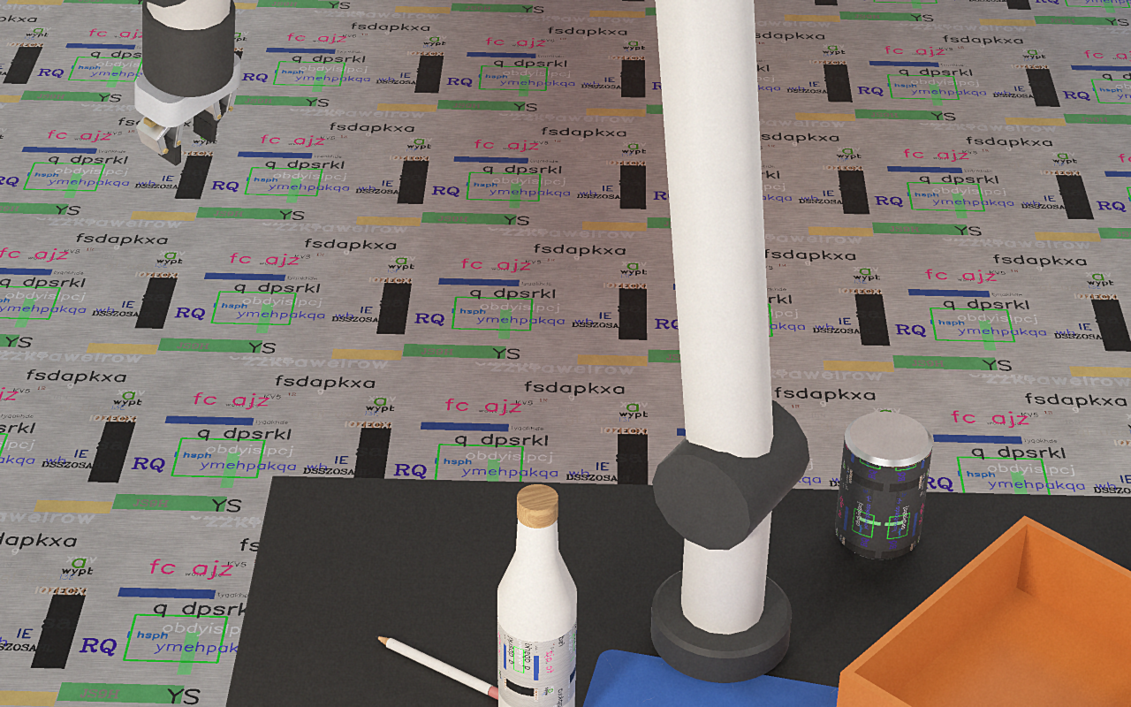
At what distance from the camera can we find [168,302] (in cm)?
329.9

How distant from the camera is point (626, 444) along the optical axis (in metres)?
3.043

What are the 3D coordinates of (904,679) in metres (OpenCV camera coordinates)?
(0.271, 0.261, 1.815)

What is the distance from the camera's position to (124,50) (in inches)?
153.80

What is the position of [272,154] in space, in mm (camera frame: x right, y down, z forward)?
(-469, -319, 3636)

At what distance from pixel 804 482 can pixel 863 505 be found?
3.501ft

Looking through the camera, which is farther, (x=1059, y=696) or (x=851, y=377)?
(x=851, y=377)

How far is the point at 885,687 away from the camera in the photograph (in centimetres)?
179.3

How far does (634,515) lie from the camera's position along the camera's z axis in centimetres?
199.6

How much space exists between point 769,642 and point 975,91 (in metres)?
2.183

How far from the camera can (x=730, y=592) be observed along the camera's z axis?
5.890ft

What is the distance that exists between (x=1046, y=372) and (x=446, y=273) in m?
0.883

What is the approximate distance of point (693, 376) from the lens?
1.692 metres

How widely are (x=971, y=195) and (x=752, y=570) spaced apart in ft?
6.177

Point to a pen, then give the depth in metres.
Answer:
(440, 666), 1.830 metres

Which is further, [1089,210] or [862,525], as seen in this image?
[1089,210]

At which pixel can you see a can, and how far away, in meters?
[883,485], 1.899 meters

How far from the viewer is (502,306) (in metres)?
3.301

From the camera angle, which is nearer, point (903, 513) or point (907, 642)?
point (907, 642)
